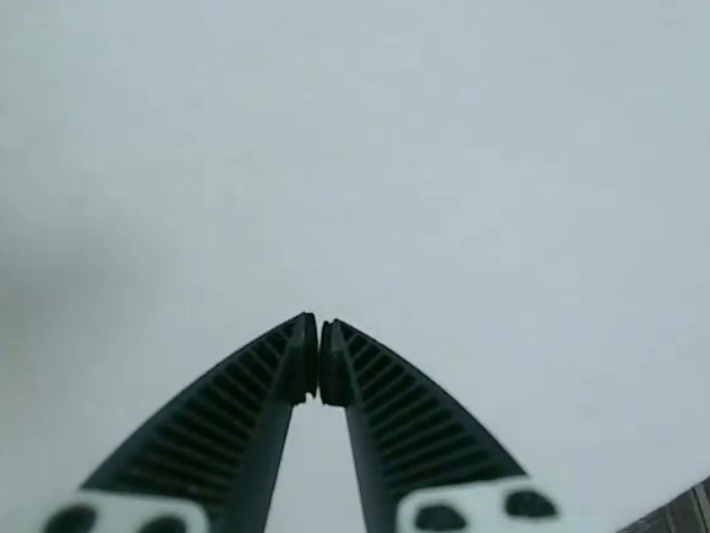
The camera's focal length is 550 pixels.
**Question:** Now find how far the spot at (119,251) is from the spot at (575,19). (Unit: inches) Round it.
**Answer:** 8 in.

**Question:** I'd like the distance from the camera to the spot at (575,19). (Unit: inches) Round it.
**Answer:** 9 in.

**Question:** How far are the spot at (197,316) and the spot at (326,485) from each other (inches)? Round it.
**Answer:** 4 in.

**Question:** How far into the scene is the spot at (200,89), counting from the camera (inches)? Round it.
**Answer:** 8 in.

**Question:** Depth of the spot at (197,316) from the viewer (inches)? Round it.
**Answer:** 8 in.

